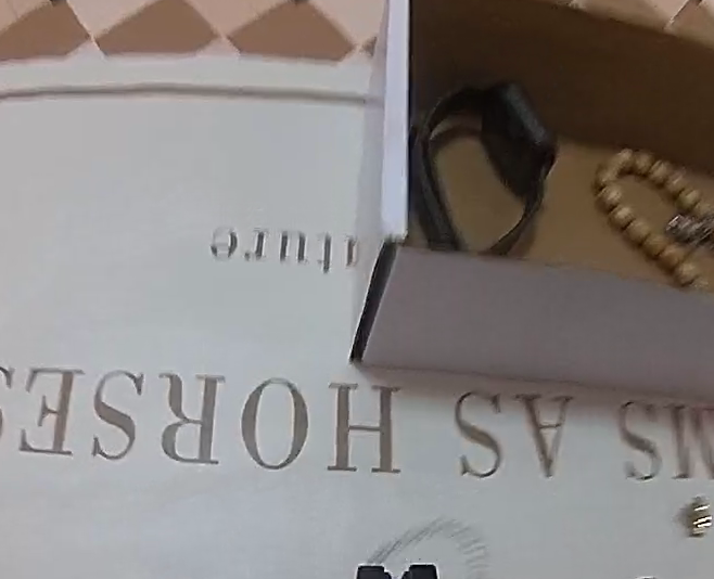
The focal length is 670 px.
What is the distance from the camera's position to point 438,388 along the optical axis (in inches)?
8.34

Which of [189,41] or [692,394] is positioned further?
[189,41]

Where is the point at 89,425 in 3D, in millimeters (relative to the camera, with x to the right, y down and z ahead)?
(-83, 40, 192)

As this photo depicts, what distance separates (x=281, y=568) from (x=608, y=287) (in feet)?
0.39

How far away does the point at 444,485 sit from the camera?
197 millimetres

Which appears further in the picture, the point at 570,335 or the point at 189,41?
the point at 189,41

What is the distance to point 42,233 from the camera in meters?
0.22

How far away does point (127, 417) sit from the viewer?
0.639 ft

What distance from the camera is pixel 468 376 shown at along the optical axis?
0.21 meters

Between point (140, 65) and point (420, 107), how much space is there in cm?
12.0

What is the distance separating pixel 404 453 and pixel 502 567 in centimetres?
4.7

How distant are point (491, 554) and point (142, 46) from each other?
0.25 m

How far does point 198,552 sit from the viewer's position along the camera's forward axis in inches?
6.99

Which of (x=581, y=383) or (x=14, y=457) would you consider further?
(x=581, y=383)

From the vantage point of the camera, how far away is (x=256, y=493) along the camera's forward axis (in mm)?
188

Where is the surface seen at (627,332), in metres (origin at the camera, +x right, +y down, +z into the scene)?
(0.078, 0.011, 0.181)

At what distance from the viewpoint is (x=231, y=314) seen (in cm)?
21.6

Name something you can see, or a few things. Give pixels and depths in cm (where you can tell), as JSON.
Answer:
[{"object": "open cardboard box", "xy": [589, 335], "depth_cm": 18.3}, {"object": "wooden bead bracelet", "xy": [681, 232]}, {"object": "black band", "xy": [481, 162]}]
